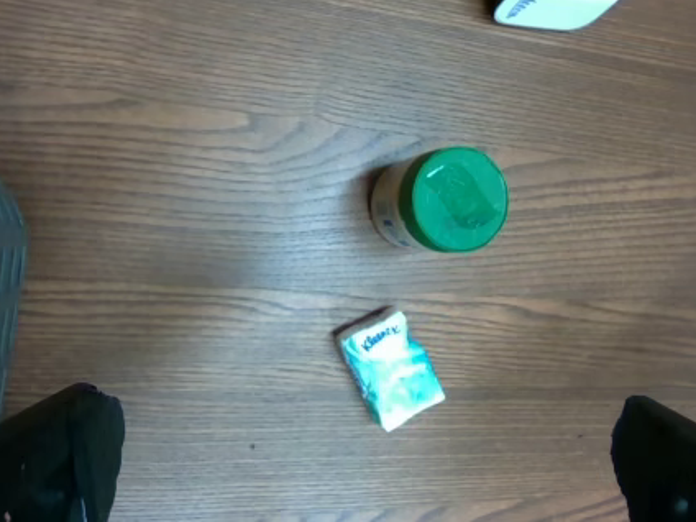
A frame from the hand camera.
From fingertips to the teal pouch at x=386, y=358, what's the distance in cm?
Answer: 28.0 centimeters
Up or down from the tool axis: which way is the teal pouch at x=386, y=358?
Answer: down
